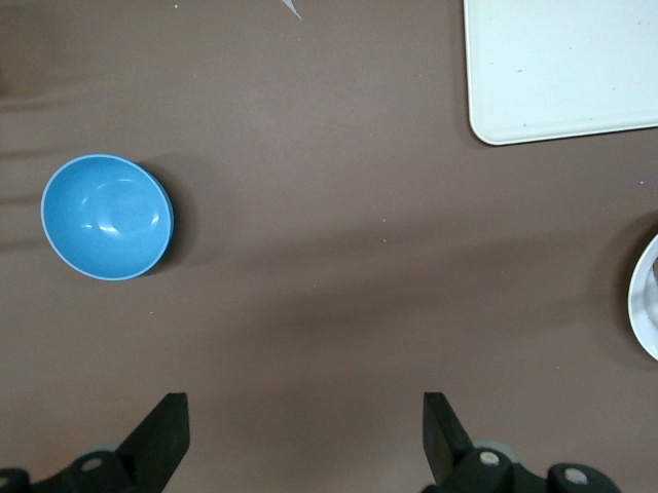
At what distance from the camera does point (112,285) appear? approximately 48.6 centimetres
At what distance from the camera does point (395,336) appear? approximately 50.8 centimetres
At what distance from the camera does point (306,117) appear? approximately 45.2 centimetres
